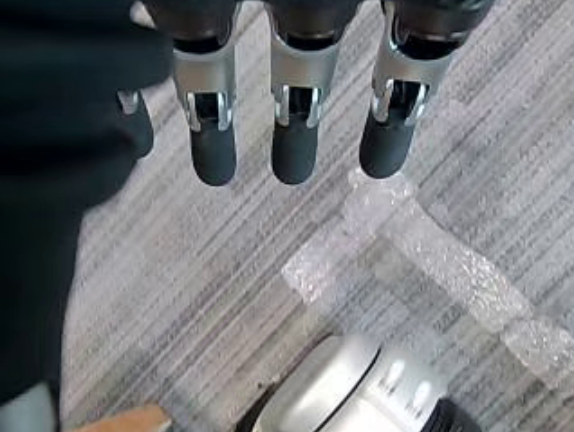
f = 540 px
What depth does the camera see point (230, 418) at in inches? Answer: 24in
Is point (378, 194) more distant from the camera than 12in? Reply YES or NO. Answer: YES
What is the distance between the camera and point (121, 288) in inches? Answer: 25in
How far apart are point (313, 33) and point (378, 194) in real space, point to point in inches? Answer: 20in
Quick one: depth of point (347, 167) in inches? Answer: 26in
What's the camera's distance to point (522, 147) in inches? Answer: 25in
Let me know the depth of point (147, 206). Answer in inches. Answer: 26in
What is the depth value of point (313, 33) in inches? Answer: 6in
